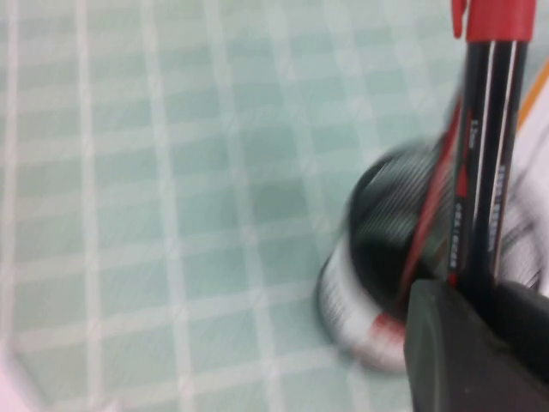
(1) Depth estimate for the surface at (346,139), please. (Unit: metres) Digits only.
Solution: 0.413
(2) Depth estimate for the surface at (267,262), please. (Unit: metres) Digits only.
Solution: 0.366
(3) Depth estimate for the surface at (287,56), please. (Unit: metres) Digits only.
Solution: 0.448
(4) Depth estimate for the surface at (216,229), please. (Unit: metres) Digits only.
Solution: 0.376
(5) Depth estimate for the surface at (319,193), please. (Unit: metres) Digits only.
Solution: 0.392
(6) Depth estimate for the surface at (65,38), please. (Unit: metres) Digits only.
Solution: 0.449
